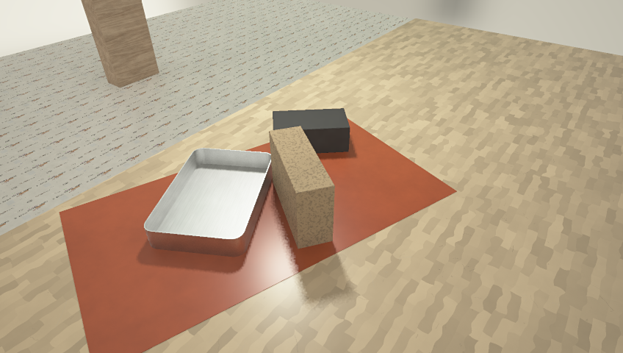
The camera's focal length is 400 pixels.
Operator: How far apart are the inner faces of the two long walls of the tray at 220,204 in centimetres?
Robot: 16.5 centimetres
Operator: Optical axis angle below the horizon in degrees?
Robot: 37 deg
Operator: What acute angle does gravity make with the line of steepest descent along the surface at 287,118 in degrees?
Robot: 90 deg
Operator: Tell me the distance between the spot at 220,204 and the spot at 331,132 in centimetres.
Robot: 28.2 centimetres
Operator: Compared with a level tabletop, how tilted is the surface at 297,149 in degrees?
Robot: 0 deg
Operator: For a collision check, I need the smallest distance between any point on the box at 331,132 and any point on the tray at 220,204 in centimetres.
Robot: 5.1 centimetres
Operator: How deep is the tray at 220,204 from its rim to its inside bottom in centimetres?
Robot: 3.9 centimetres
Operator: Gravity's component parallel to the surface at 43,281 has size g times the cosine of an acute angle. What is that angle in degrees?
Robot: 90 deg
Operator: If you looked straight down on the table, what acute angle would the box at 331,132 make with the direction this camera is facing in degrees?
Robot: 85 deg
